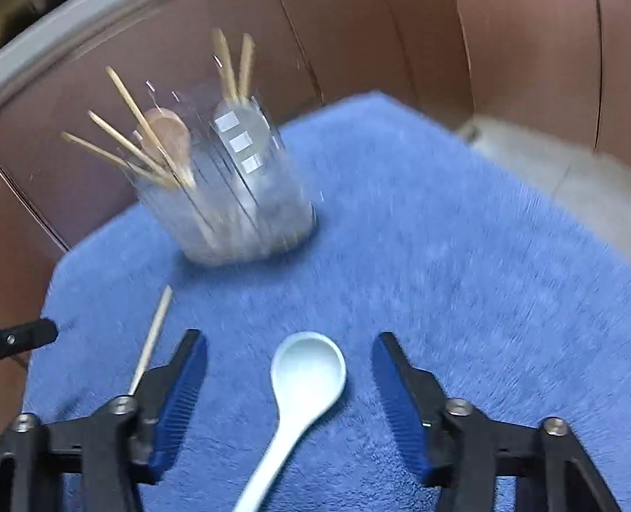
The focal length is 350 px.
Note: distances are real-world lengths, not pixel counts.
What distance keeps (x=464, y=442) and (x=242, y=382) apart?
199mm

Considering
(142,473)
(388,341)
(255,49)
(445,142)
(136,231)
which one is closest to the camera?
(142,473)

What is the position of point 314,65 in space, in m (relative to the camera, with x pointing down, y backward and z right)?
(-0.383, -0.633, 0.004)

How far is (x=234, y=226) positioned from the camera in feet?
0.972

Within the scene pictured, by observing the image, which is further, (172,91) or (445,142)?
(172,91)

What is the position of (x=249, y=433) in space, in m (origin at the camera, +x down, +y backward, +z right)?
(0.117, -0.207, -0.042)

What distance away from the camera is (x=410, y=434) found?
0.078 metres

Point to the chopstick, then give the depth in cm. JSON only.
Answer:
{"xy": [151, 340], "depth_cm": 28.8}

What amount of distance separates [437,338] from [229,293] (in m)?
0.180

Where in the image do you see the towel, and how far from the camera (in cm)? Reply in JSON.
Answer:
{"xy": [479, 286], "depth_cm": 23.1}

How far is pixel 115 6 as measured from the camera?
0.367 meters

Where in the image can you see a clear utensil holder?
(233, 195)

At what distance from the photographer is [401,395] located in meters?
0.090

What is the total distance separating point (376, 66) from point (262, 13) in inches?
12.45

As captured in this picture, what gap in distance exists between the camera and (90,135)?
0.443m

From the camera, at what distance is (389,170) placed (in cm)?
35.5

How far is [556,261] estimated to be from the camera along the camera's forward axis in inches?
8.58

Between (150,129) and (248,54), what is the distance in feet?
0.368

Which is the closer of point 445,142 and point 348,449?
point 348,449

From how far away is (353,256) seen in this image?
289 millimetres
